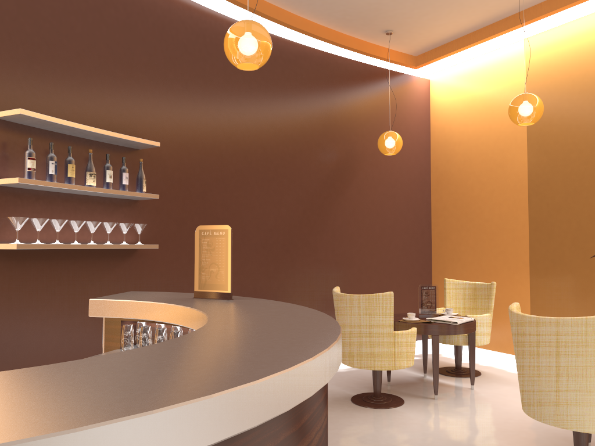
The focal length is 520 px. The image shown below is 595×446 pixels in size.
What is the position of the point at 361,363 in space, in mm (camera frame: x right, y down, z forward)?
(543, 1199, 4401)

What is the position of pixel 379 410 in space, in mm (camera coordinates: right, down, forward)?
(698, 1597, 4377)

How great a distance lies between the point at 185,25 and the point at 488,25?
3528 mm

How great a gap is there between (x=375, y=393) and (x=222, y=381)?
3814 millimetres

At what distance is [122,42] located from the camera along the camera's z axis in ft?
14.4

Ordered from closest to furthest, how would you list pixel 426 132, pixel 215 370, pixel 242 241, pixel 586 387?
1. pixel 215 370
2. pixel 586 387
3. pixel 242 241
4. pixel 426 132

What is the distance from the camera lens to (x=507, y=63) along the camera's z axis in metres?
6.34

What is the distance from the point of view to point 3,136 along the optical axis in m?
3.46

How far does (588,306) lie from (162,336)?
469 centimetres

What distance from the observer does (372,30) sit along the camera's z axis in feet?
20.4

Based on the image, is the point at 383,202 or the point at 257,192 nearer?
the point at 257,192

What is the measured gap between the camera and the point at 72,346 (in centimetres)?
391

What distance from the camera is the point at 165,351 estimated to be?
1.44 metres

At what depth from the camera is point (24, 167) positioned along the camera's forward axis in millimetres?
3453

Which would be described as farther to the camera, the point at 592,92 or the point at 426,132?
the point at 426,132

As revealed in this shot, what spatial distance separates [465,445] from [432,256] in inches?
154

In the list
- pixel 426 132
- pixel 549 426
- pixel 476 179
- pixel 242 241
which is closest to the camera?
pixel 549 426

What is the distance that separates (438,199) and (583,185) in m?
2.02

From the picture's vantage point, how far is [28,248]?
131 inches

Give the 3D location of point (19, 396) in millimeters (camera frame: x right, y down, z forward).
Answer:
(-545, 340, 1010)

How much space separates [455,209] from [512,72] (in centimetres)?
186

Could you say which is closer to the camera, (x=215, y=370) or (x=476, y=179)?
(x=215, y=370)

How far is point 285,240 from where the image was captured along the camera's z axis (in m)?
5.86
